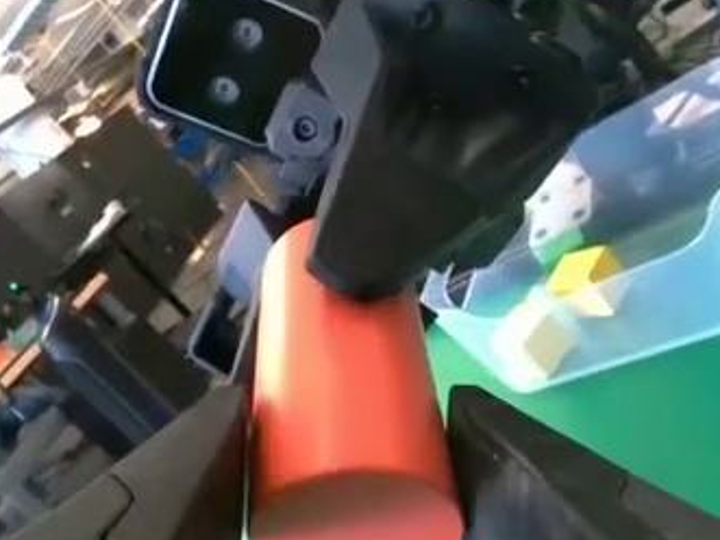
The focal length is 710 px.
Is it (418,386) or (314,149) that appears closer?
(418,386)

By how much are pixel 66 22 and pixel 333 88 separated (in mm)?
4894

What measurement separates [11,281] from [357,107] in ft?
12.881

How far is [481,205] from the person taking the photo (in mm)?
136

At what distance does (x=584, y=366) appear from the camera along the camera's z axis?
40.6 centimetres

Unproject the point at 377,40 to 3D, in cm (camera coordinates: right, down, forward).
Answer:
(0.3, -4.7, 14.8)

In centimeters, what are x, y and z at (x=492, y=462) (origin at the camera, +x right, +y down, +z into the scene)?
(1.6, 2.4, 8.8)

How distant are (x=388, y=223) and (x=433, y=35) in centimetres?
4.9

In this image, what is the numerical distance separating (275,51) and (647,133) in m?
0.323

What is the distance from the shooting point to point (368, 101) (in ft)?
0.460

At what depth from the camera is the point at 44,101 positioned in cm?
431.5

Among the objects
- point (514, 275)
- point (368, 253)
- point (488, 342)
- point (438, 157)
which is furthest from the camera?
point (514, 275)

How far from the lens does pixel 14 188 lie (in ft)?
12.463

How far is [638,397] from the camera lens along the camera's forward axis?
0.369 m

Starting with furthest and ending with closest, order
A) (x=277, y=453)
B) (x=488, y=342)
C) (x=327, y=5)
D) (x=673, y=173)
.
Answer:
1. (x=673, y=173)
2. (x=488, y=342)
3. (x=327, y=5)
4. (x=277, y=453)

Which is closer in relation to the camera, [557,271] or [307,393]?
[307,393]

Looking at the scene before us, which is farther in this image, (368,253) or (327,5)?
(327,5)

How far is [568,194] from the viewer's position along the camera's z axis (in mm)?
494

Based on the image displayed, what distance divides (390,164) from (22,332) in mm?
3701

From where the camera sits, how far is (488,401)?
100mm

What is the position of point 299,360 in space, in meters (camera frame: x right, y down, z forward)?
(-0.009, 0.014, 0.107)

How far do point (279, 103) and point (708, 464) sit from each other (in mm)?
241

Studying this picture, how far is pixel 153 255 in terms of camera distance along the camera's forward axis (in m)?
4.386
